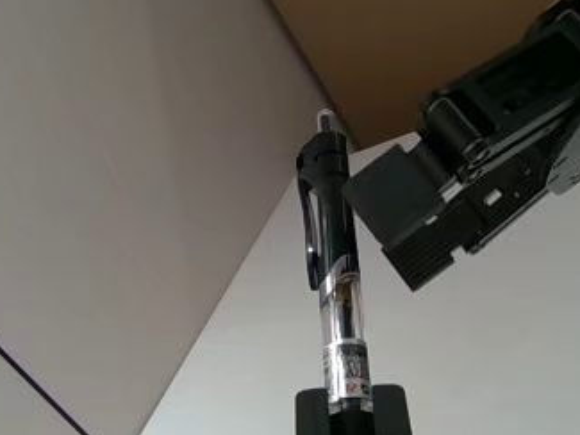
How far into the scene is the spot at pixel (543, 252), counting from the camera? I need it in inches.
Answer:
About 20.4 in.
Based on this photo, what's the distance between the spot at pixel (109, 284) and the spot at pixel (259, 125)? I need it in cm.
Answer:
About 30.9 cm.
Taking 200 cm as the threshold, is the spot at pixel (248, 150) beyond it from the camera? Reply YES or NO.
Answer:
NO.
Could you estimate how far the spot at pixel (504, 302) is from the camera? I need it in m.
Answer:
About 0.497 m.
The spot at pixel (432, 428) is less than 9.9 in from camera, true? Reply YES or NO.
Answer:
NO.
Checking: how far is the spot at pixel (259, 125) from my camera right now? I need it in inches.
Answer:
About 34.2 in.
